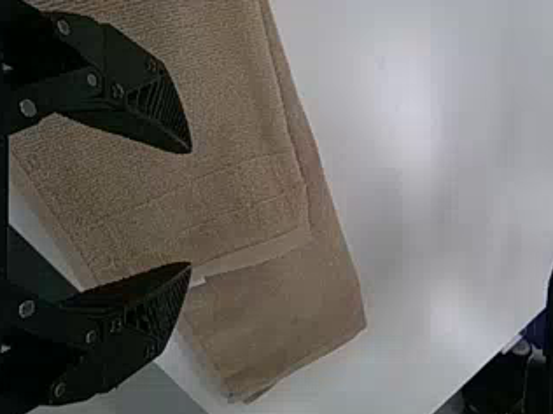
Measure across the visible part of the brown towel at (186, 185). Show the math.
Real span ≈ 18.7 cm
Endpoints: (54, 230), (314, 143)
Span in pixels = √((314 − 54)² + (230 − 143)²) = 274 px
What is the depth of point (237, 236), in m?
0.291
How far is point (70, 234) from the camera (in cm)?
24.3
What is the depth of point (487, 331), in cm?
61.3
